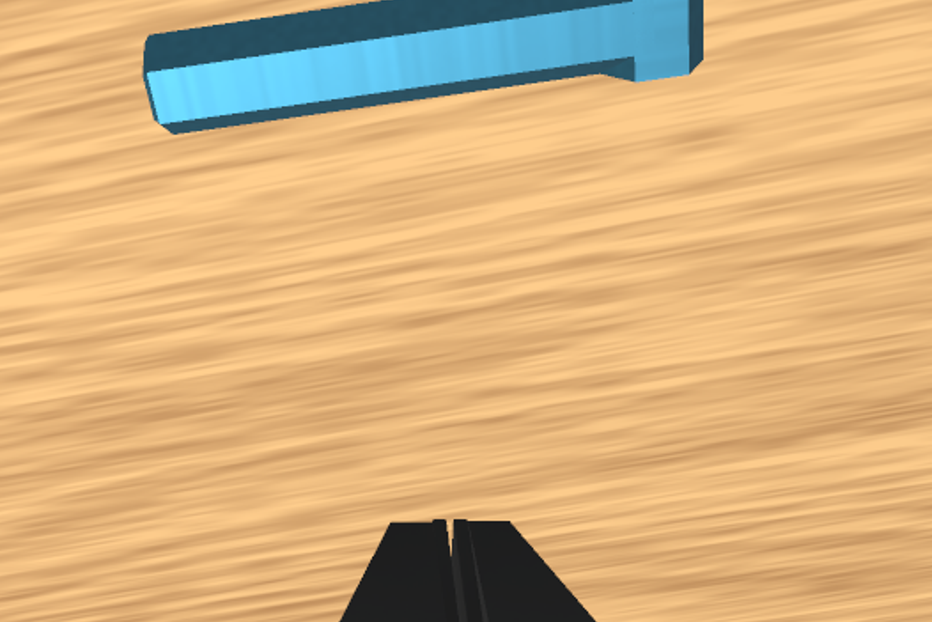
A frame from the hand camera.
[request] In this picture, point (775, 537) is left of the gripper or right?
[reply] right
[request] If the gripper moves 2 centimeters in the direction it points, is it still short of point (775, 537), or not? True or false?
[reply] false
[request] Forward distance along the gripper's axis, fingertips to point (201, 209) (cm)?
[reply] about 0.7 centimeters
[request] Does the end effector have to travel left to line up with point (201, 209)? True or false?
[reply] true
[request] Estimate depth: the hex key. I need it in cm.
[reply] about 8.7 centimeters
